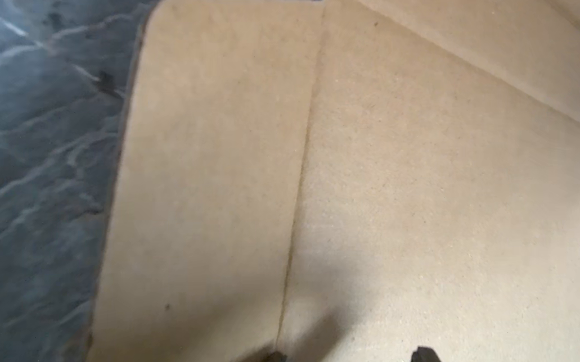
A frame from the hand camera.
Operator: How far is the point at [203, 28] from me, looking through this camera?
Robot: It's roughly 8.6 cm from the lens.
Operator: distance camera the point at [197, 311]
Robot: I'd say 9.0 cm.
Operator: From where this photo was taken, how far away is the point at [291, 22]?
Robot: It's about 9.3 cm away.
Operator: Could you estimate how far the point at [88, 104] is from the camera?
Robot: It's roughly 7.9 cm from the lens.
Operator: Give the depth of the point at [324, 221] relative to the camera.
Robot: I'd say 10.2 cm.
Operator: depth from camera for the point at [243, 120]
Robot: 9.1 cm or so.
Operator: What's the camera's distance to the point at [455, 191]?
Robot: Its depth is about 12.4 cm.
